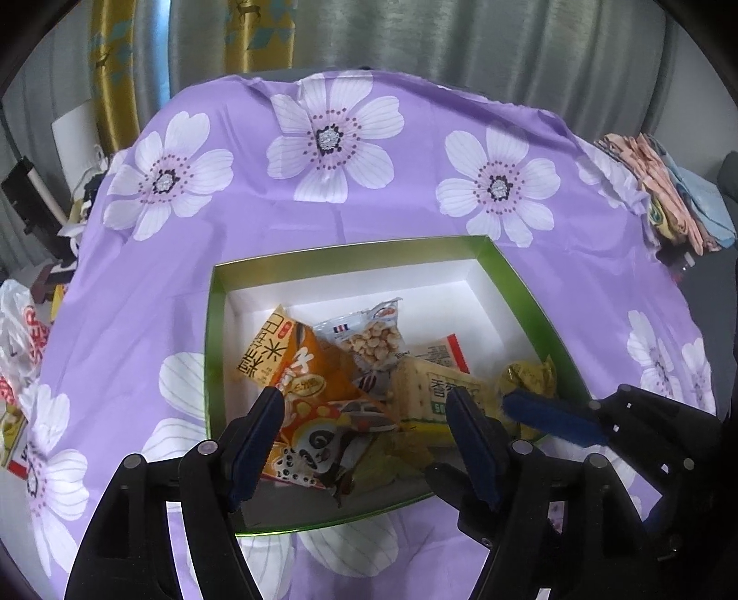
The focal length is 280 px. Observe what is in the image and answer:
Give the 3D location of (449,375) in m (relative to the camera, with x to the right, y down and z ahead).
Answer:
(0.062, 0.045, 0.202)

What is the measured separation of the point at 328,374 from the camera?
0.163 metres

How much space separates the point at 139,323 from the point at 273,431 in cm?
24.8

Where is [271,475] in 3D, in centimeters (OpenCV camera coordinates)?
(-6.5, 10.9, 16.4)

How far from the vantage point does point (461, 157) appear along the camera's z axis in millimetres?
399

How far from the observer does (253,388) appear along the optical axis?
0.221 metres

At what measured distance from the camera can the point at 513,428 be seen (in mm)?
198

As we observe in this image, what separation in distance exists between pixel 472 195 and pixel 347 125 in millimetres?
234

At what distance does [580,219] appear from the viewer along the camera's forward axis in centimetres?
40.3

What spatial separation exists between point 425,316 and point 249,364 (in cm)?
17.7

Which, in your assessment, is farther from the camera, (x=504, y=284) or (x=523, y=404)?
(x=504, y=284)

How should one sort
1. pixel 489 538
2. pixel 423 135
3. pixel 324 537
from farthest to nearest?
1. pixel 423 135
2. pixel 324 537
3. pixel 489 538

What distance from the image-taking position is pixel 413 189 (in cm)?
42.8

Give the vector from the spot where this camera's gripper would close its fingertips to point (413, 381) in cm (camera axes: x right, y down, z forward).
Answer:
(3.0, 0.8, 4.7)

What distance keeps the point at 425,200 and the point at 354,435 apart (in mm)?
395

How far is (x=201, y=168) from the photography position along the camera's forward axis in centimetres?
37.1

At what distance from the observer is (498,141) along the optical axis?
38.3 cm

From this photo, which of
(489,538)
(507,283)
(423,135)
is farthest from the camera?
(423,135)

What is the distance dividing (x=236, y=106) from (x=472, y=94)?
36.6 cm

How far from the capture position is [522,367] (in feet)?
0.675

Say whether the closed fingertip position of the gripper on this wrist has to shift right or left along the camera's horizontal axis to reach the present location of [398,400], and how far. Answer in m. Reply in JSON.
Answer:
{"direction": "right", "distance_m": 0.020}

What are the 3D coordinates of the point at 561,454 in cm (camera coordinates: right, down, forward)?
(19.0, 13.5, 20.3)

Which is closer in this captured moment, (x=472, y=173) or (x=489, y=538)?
(x=489, y=538)

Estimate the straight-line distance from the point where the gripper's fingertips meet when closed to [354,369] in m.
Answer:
0.064

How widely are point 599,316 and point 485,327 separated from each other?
21.9 centimetres

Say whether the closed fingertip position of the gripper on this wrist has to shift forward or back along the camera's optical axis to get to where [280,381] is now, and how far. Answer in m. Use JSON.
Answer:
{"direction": "forward", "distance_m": 0.030}

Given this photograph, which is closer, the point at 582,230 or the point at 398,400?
the point at 398,400
